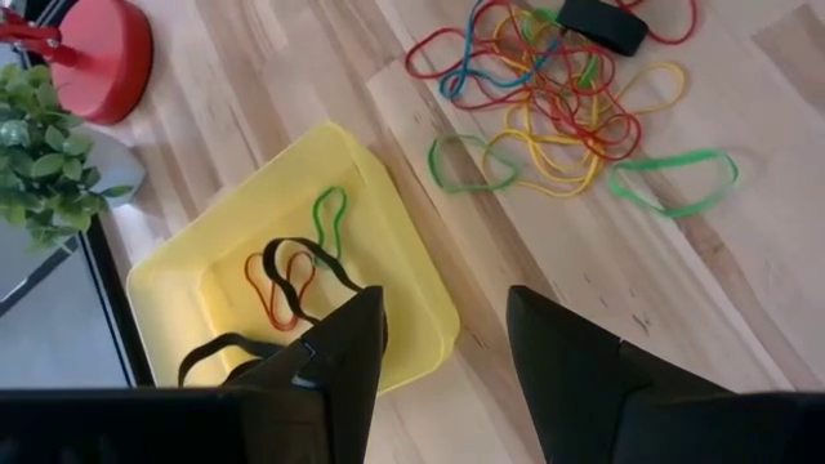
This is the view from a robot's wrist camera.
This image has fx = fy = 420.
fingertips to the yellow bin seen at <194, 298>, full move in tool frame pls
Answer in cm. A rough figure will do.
23cm left, 15cm down, 27cm forward
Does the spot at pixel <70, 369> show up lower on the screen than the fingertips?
yes
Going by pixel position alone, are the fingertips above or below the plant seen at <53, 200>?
below
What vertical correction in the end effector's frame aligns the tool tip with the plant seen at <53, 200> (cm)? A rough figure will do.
4cm down
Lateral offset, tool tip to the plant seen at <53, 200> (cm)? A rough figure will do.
33cm left
